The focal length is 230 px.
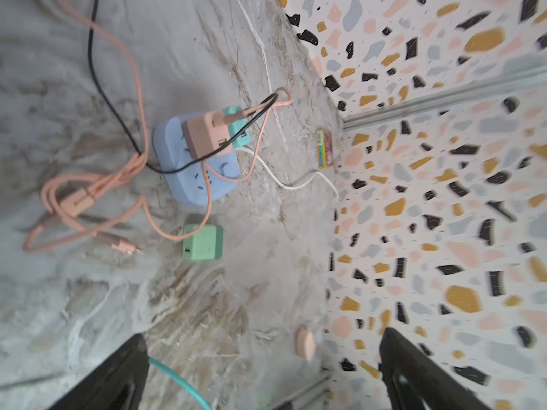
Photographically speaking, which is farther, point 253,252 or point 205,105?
point 253,252

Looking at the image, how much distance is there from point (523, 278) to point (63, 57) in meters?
0.833

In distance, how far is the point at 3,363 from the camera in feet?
0.499

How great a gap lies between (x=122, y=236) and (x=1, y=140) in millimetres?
108

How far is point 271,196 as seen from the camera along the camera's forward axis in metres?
0.433

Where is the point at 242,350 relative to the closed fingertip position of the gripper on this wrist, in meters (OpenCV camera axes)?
(-0.044, 0.164, 0.264)

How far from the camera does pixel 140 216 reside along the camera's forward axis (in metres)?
0.238

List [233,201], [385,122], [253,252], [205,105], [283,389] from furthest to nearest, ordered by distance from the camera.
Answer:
[385,122], [283,389], [253,252], [233,201], [205,105]

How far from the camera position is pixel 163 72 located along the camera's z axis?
26.4 cm

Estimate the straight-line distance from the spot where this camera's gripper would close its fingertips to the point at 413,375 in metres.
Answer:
0.054

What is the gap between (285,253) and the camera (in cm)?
46.7

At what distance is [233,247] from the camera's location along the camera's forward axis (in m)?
0.348

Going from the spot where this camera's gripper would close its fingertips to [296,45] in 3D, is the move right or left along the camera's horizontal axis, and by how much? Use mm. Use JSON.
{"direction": "right", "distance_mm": 55}

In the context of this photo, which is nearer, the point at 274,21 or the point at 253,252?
the point at 253,252

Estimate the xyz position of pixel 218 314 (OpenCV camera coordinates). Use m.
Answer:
(-0.079, 0.146, 0.319)

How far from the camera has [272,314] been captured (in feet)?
1.402

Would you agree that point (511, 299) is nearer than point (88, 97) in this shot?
No

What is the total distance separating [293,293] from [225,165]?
0.313m

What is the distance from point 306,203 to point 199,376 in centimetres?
37.8

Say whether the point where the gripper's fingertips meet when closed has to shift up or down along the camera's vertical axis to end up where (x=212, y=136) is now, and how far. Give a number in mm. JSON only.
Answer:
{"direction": "up", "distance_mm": 117}

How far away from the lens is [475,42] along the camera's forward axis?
54.4 centimetres

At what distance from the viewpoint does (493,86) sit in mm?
622

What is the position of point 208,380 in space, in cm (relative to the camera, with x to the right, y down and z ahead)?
(-9.0, 22.4, 30.0)

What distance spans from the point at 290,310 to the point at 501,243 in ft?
1.661

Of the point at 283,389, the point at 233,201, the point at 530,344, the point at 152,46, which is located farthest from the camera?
the point at 530,344

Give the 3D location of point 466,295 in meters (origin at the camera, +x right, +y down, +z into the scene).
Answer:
(0.449, 0.199, 0.559)

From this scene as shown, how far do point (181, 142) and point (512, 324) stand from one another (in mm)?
728
